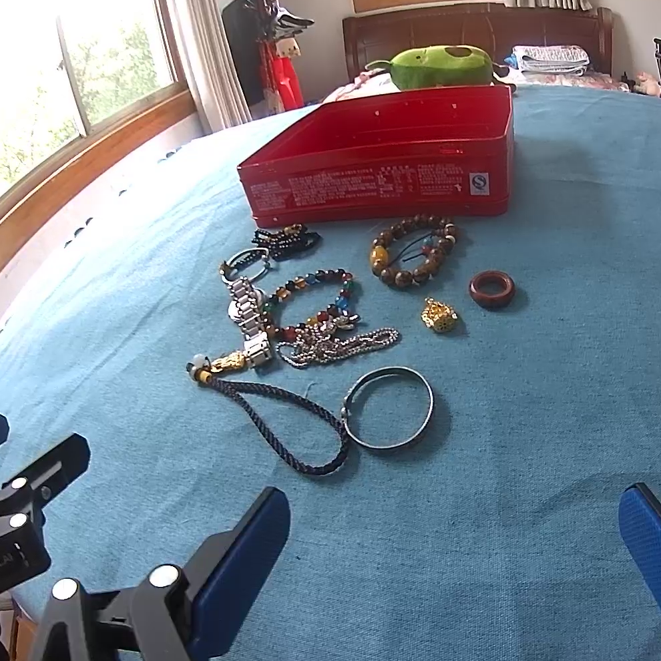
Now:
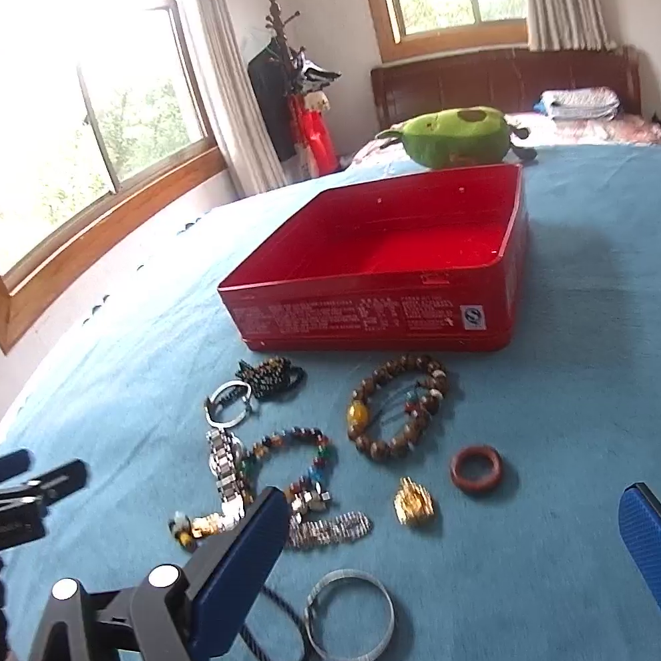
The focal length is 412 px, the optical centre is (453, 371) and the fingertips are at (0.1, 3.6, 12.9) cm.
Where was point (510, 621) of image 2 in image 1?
[538, 398]
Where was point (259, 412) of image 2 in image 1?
[278, 268]
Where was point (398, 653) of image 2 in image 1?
[437, 434]
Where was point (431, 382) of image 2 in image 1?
[444, 231]
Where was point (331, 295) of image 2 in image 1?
[352, 164]
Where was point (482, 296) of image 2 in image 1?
[488, 164]
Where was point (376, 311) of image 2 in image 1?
[394, 178]
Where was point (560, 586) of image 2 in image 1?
[577, 370]
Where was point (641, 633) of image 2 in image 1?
[652, 409]
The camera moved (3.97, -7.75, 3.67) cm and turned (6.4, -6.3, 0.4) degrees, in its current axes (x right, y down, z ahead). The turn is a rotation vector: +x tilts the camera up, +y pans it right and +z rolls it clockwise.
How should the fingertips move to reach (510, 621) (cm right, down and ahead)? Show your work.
In image 1: (538, 398)
Lens distortion: too large to triangulate
Depth by eye ≈ 16.0 cm
Right of the camera ≈ 2.6 cm
Down from the camera ≈ 11.3 cm
Offset = (right, down, depth) - fingertips = (2.6, 11.3, 16.0) - (0.1, 3.6, 12.9) = (2.5, 7.7, 3.1) cm
Is that point where the fingertips would close? no
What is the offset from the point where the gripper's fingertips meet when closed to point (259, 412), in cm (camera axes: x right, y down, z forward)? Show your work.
In image 1: (278, 268)
Lens distortion: too large to triangulate
Depth by eye ≈ 28.5 cm
Right of the camera ≈ -14.7 cm
Down from the camera ≈ 3.0 cm
Offset = (right, down, depth) - fingertips = (-14.7, 3.0, 28.5) - (0.1, 3.6, 12.9) = (-14.8, -0.6, 15.6) cm
Is that point where the fingertips would close? no
